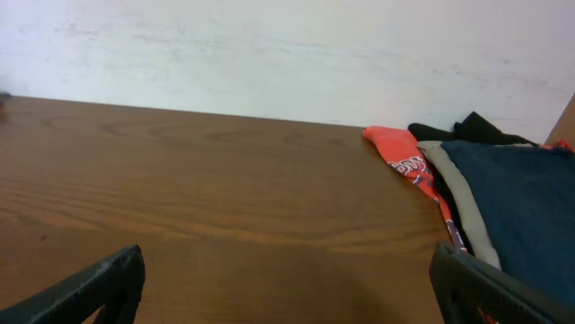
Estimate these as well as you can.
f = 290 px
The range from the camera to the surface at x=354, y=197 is 40.9cm.
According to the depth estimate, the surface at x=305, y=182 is 43.2cm from the camera.
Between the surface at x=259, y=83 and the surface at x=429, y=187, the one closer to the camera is the surface at x=429, y=187.
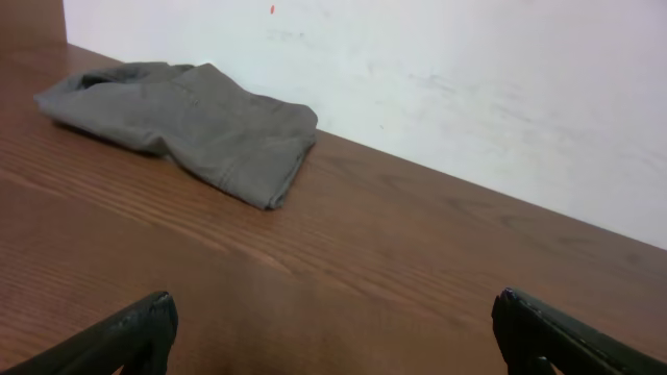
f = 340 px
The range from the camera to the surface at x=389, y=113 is 57.9cm.
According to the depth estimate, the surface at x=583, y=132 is 55.0cm from the camera.
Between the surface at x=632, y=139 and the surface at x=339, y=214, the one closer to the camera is the surface at x=339, y=214.
